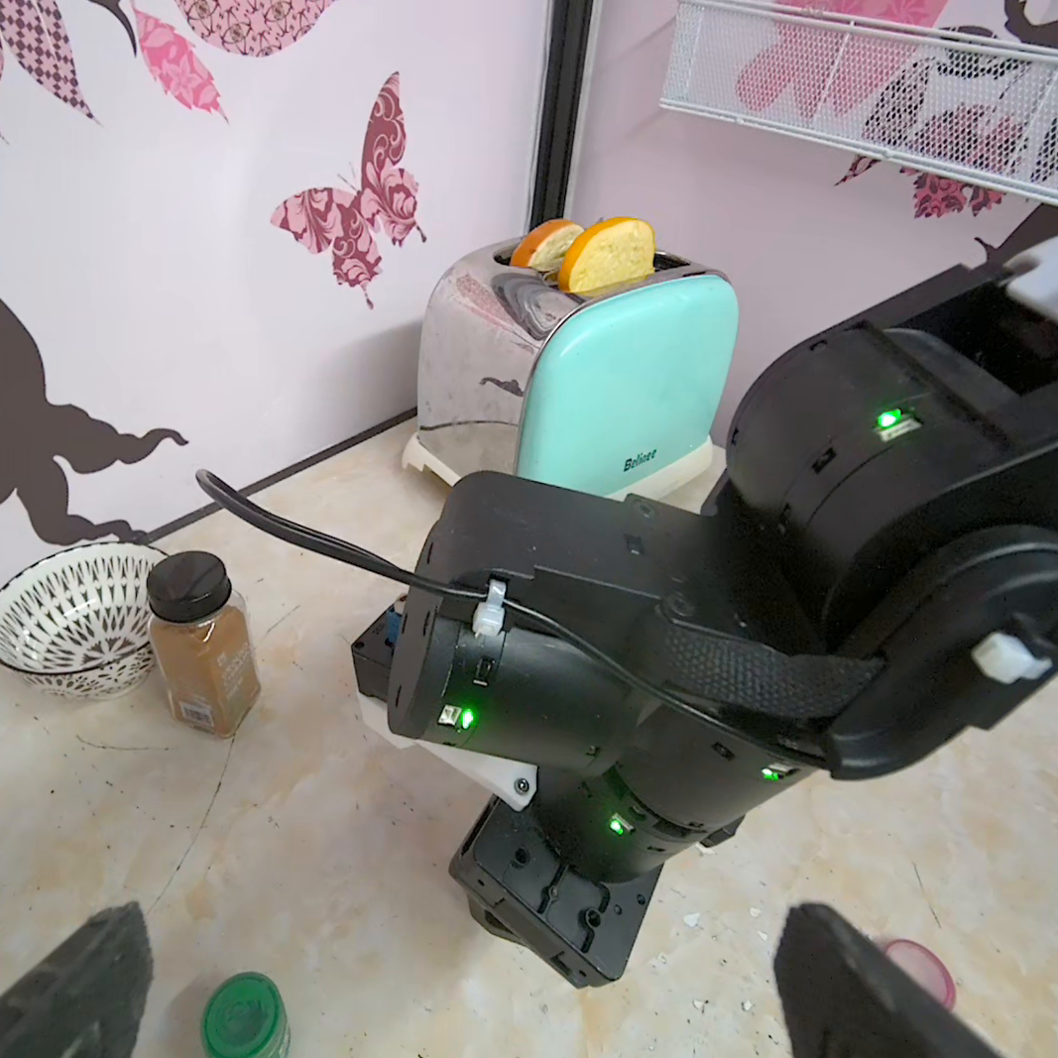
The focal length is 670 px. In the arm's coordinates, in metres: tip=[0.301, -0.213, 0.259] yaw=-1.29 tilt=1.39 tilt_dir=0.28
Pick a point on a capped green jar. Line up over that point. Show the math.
Capped green jar: pixel (246, 1028)
Where the gripper would land: below the image
Offset right in the image ≈ -0.079 m
Offset up in the image ≈ 0.065 m
Image right, in the arm's axes = (cos(yaw), sin(yaw)) = (cos(-1.29), sin(-1.29)) = (0.277, -0.961)
Image up, in the arm's axes = (-sin(yaw), cos(yaw)) = (0.961, 0.277)
Move = offset right · image right + offset up · image up = -0.079 · (0.277, -0.961) + 0.065 · (0.961, 0.277) = (0.041, 0.094) m
Goal = tip + move = (0.301, -0.213) + (0.041, 0.094) = (0.342, -0.119) m
Length of the move = √(0.041² + 0.094²) = 0.103 m
Lined up before moving (within 0.02 m)? 0.103 ≥ 0.02, so no
